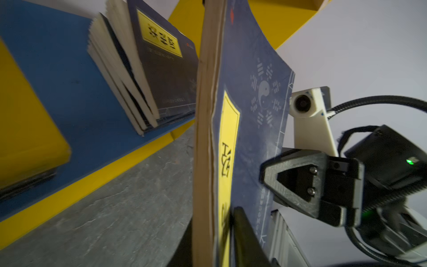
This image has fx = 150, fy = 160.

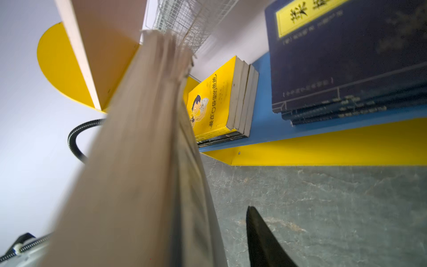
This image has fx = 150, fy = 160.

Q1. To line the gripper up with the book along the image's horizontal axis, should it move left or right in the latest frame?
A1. Right

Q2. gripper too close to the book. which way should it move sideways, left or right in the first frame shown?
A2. Right

